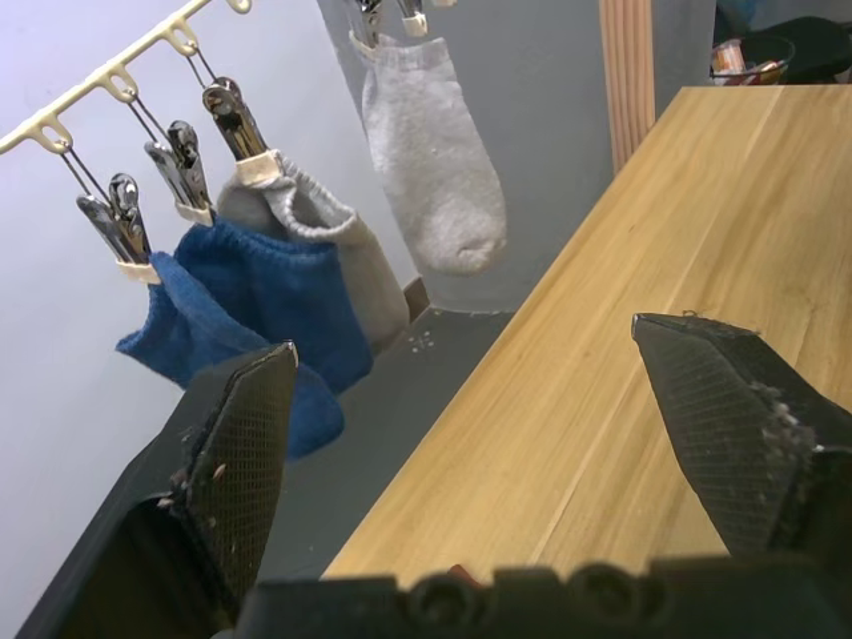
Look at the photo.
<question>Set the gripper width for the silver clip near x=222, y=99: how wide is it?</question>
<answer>About 1.8 cm.</answer>
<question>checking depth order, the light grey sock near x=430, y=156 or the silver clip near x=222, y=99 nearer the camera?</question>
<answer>The silver clip.</answer>
